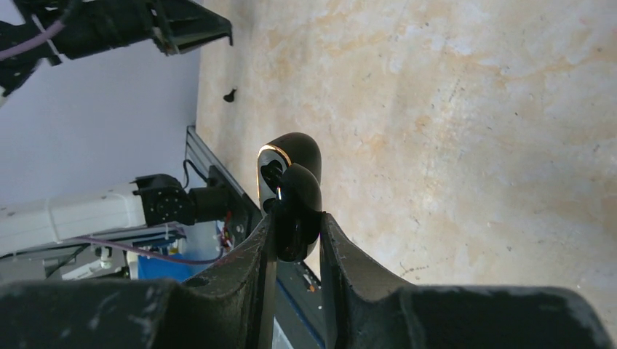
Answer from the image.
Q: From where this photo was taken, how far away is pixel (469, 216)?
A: That's 21.4 cm.
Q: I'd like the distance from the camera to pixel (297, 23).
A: Pixel (297, 23) sits about 36.7 cm away.
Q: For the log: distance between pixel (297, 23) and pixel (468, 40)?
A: Roughly 21.9 cm in a straight line.
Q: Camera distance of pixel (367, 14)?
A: Roughly 27.7 cm.
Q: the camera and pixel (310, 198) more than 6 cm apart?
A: Yes.
